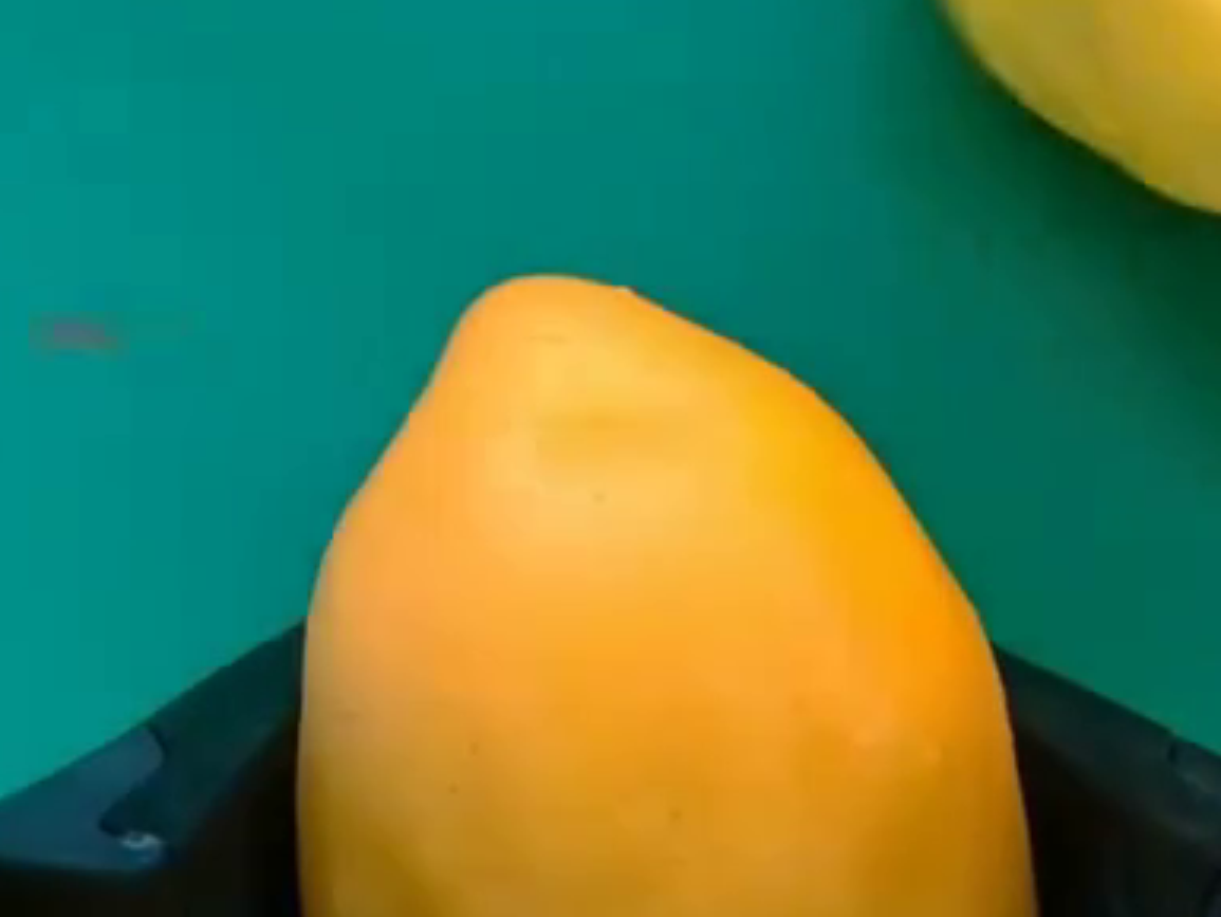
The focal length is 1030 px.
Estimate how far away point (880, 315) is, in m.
0.12
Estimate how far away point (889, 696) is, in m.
0.07
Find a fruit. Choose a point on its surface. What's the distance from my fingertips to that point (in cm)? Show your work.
Where the fingertips would meet: pixel (640, 641), depth ≈ 11.0 cm
Fruit: pixel (658, 801), depth ≈ 6.4 cm
Forward = object depth − fingertip depth = 6.4 − 11.0 = -4.6 cm
Right of the fingertips ≈ -0.3 cm
Down from the fingertips ≈ 0.2 cm
Straight-line distance = √(forward² + right² + down²) = √((-4.6)² + (-0.3)² + 0.2²) = 4.6 cm
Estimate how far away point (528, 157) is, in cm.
12.6
